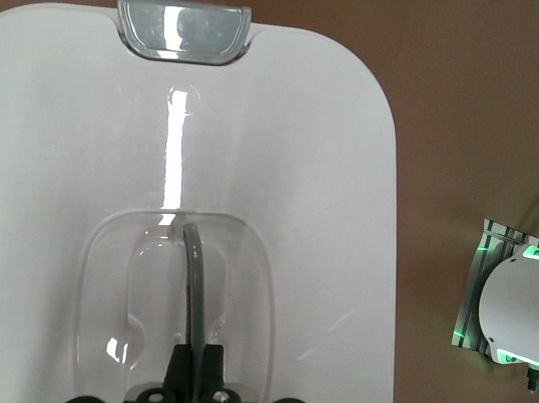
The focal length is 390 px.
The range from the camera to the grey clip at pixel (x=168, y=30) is 18.4 cm.
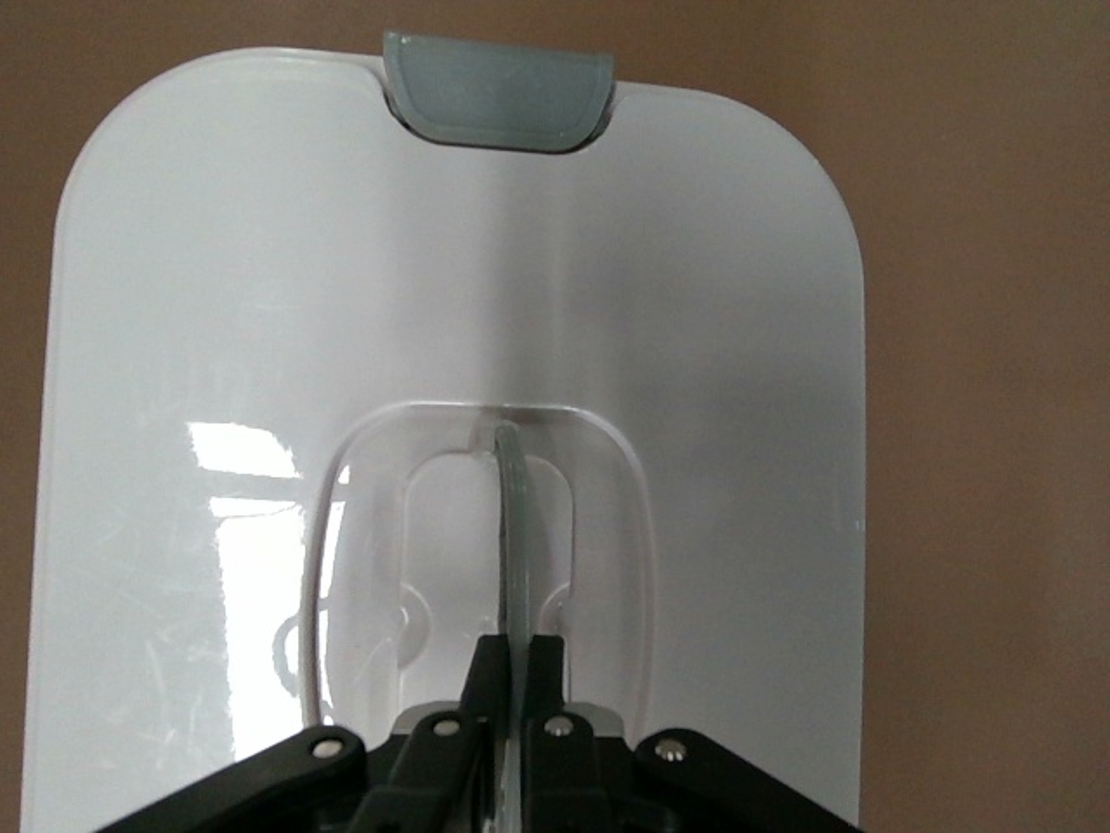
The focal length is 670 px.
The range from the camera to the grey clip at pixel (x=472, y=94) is 20.3 cm.
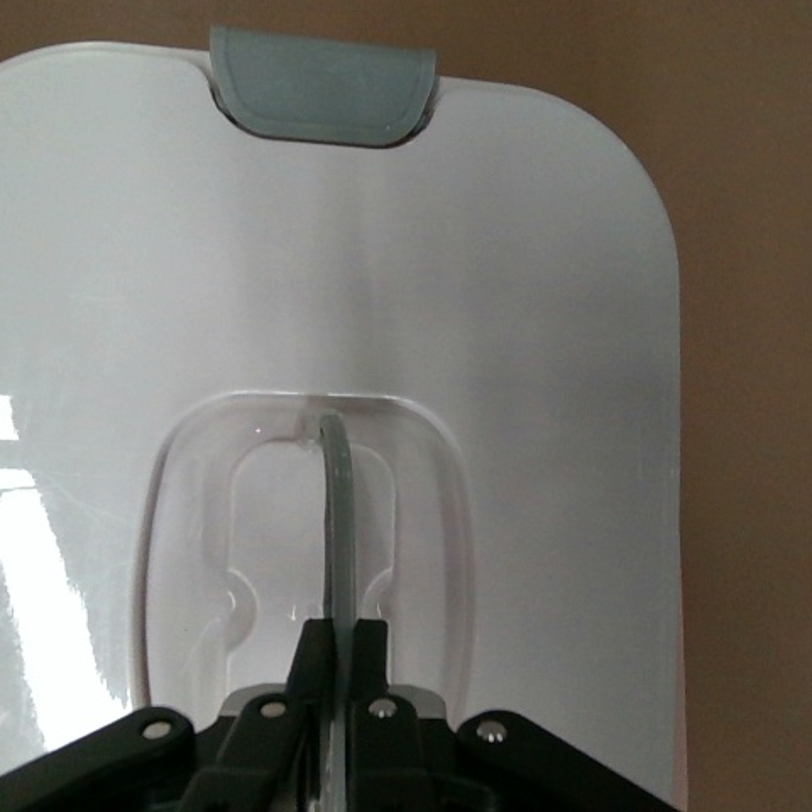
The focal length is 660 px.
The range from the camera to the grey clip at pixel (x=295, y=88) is 19.9 cm.
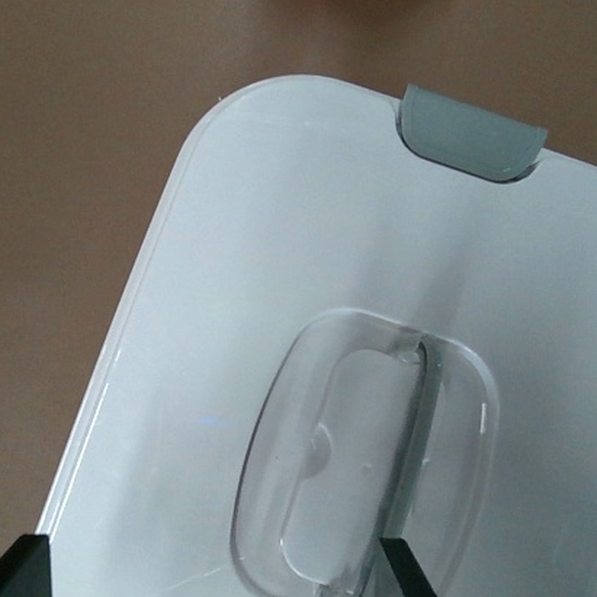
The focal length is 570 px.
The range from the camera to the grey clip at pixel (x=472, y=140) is 25.5 cm.
